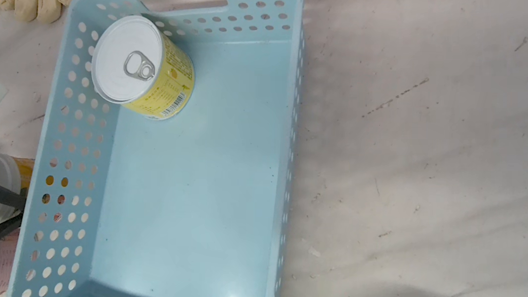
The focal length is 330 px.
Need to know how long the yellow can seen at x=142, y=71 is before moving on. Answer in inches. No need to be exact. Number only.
4
